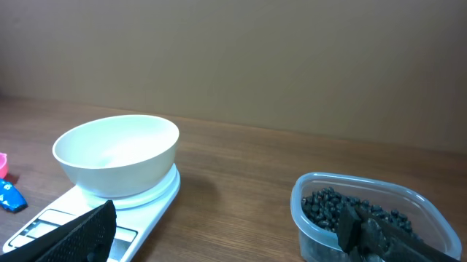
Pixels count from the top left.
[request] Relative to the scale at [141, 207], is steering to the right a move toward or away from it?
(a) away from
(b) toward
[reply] a
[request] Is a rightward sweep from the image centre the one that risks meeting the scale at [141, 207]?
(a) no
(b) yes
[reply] a
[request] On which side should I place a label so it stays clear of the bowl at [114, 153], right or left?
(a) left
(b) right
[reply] b
